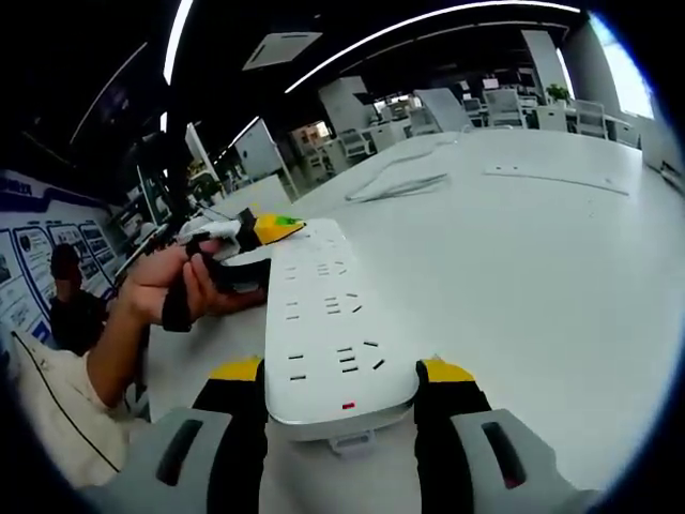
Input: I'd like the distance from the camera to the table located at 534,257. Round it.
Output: Approximately 14 cm.
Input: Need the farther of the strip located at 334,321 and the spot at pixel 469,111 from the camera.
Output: The spot at pixel 469,111 is deeper.
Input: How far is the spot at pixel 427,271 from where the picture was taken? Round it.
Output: I'd estimate 19 cm.
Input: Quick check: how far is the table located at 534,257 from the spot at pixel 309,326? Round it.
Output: Roughly 19 cm.
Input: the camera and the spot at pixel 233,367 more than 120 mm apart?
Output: no
